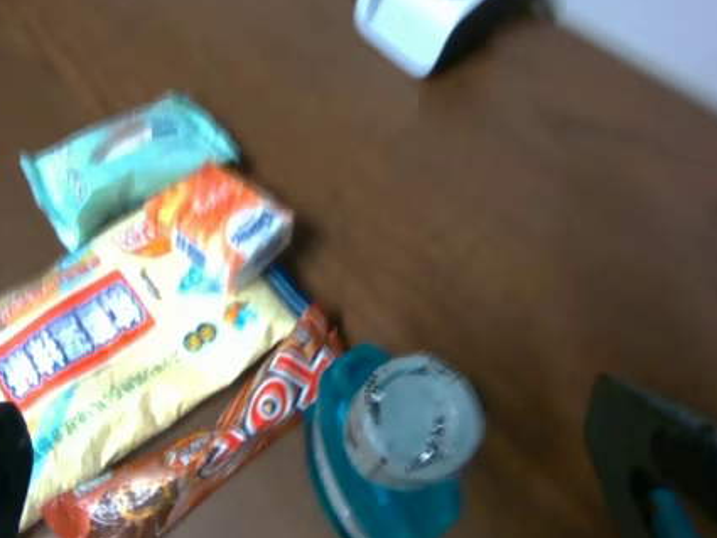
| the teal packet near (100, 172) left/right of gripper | Left. |
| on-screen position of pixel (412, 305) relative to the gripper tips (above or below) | Above. |
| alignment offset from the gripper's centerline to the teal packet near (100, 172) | 119 millimeters to the left / 30 millimeters down. |
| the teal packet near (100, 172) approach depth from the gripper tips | 250 millimeters. |
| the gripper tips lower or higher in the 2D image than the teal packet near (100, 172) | Lower. |
